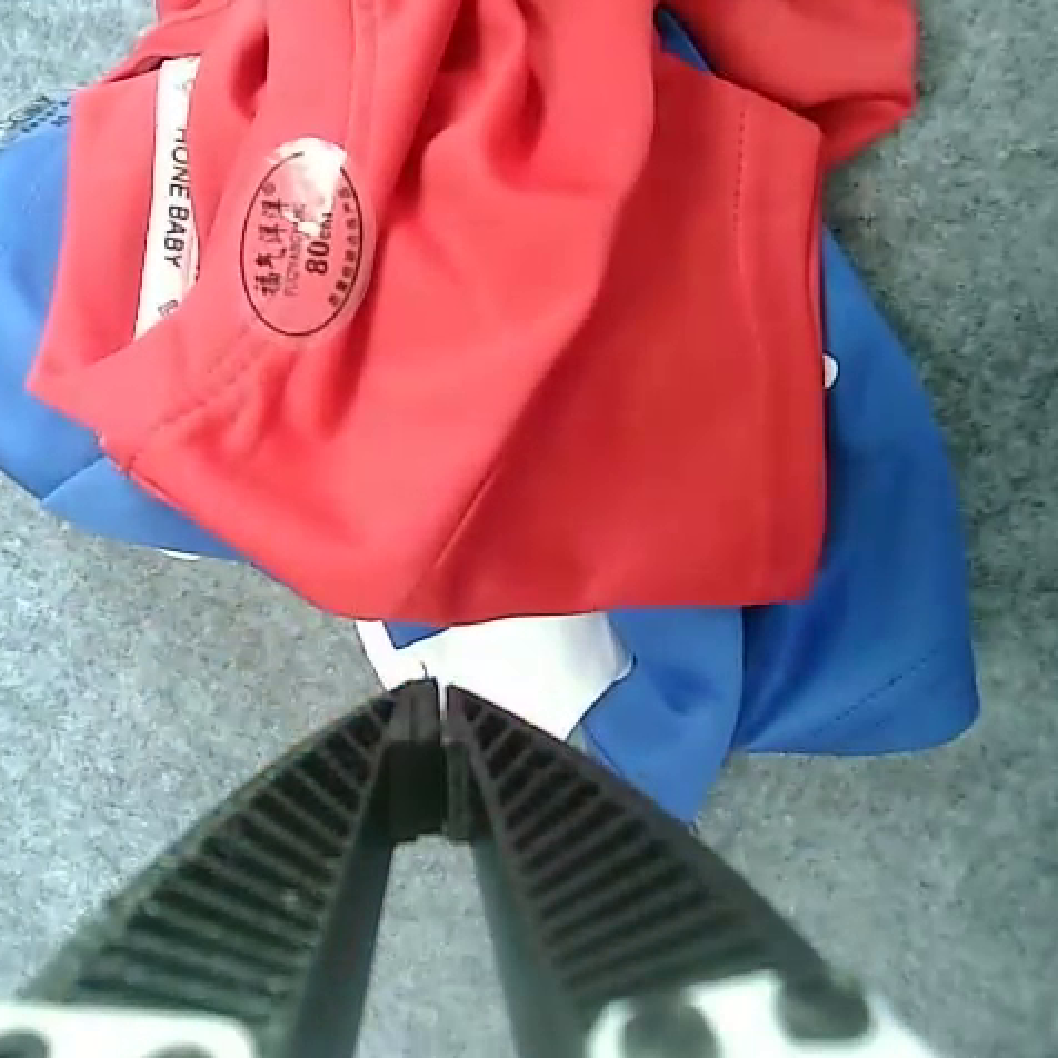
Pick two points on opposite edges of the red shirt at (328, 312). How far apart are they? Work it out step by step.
True span ~ 15.2 cm
Endpoints: (52, 312), (816, 312)
Apparent span = 816 - 52 = 764 px
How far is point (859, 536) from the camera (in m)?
0.225
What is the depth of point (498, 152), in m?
0.181
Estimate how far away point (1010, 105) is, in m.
0.250
